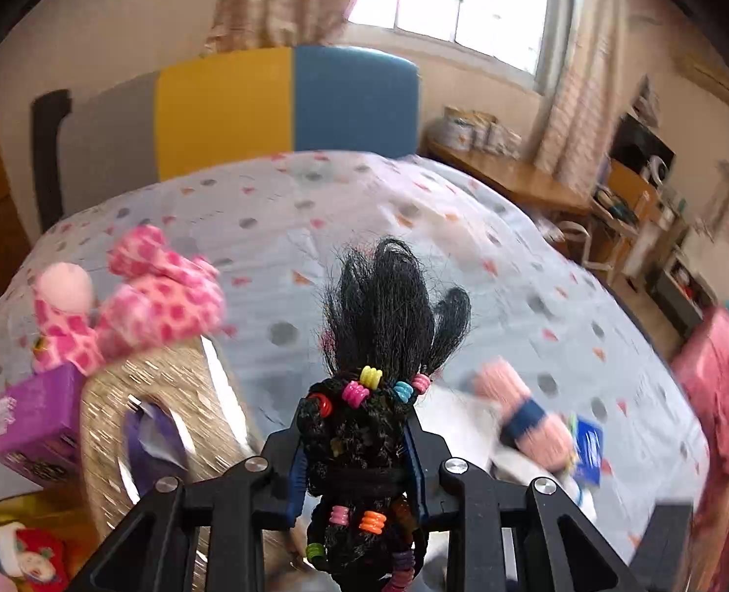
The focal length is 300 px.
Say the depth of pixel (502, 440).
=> Looks like 25.1 centimetres.
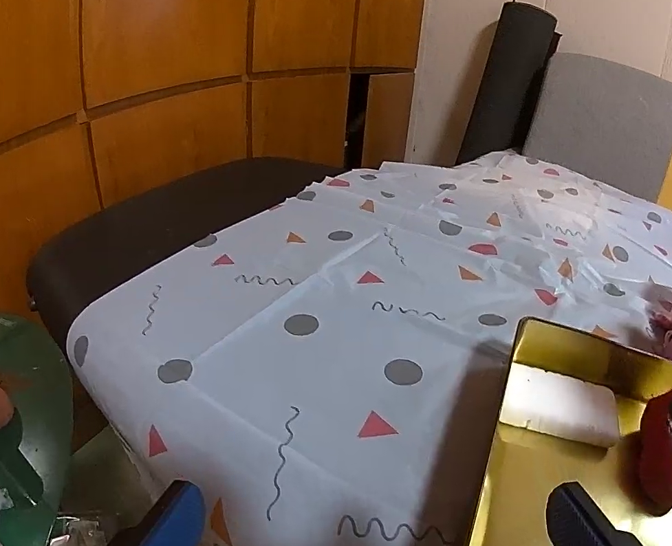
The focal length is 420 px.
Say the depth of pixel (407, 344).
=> Looks like 35.7 centimetres.
